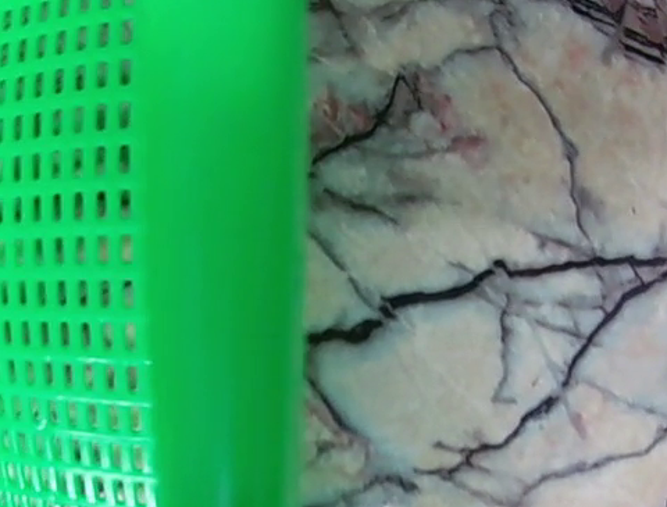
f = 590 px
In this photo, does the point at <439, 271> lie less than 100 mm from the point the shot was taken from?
No
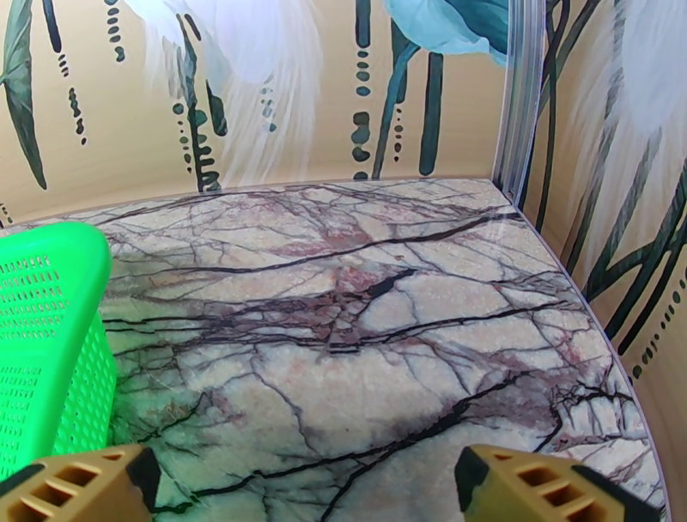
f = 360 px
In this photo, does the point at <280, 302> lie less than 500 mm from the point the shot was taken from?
Yes
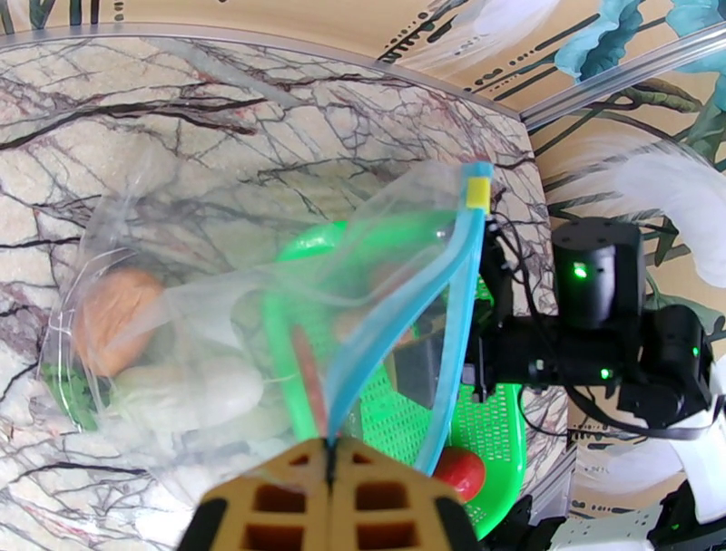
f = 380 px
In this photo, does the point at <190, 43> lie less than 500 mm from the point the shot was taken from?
Yes
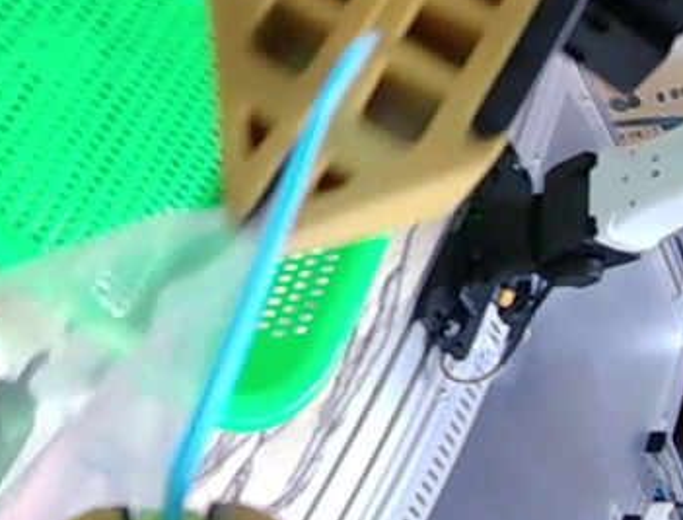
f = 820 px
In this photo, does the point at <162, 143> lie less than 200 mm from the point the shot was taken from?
No
